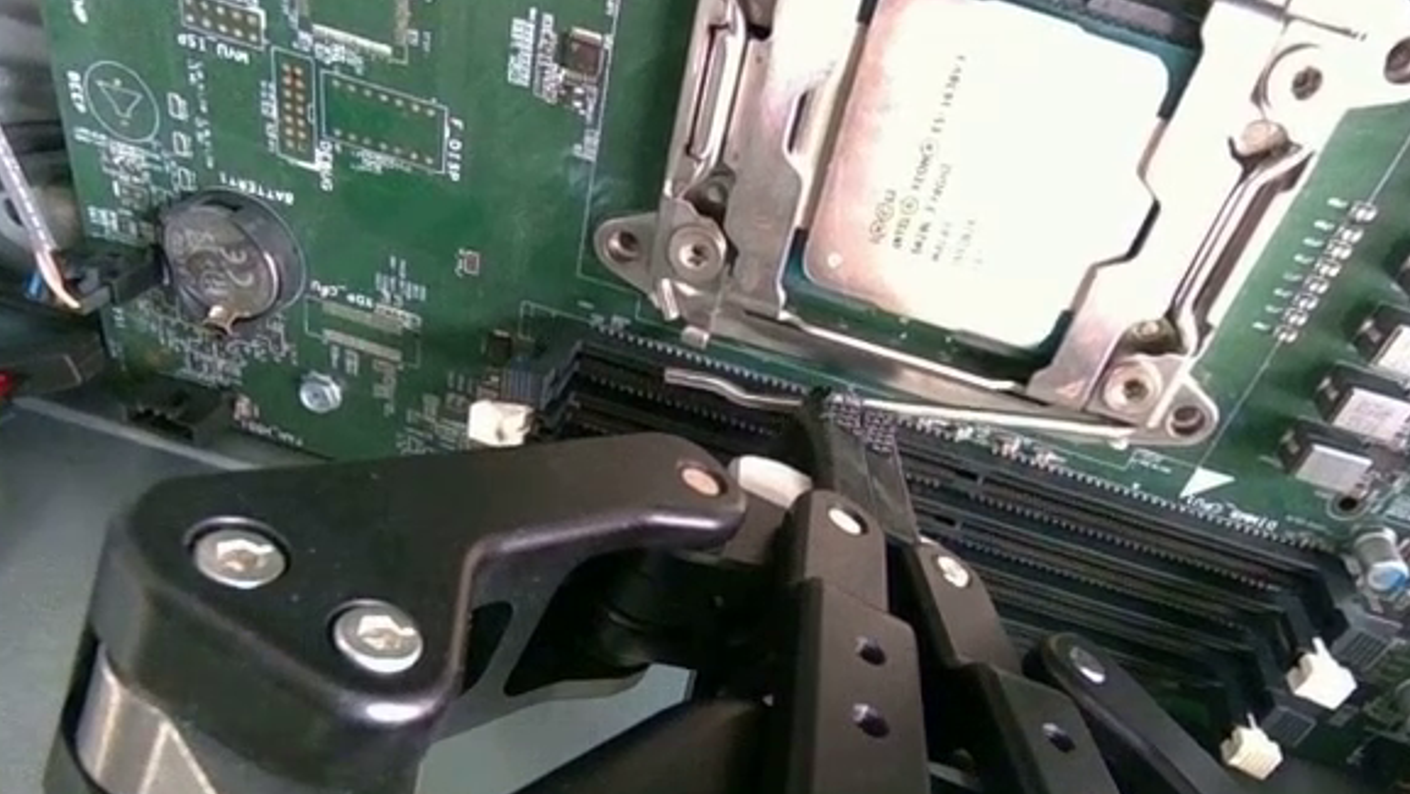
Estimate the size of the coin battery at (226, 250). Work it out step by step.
True size ≈ 2.2 cm
Edge pixels: (206, 193), (252, 321)
Size in pixels = sqrt((252 - 206)^2 + (321 - 193)^2) = 136 px
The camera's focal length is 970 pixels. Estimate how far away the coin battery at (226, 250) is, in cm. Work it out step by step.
Distance = focal length * true size / size in pixels = 970 * 2.2 / 136 = 15.7 cm
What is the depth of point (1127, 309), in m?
0.139
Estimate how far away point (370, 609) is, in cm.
7.4
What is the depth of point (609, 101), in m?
0.141
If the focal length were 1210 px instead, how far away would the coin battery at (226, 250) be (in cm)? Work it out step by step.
Distance = focal length * true size / size in pixels = 1210 * 2.2 / 136 = 19.6 cm
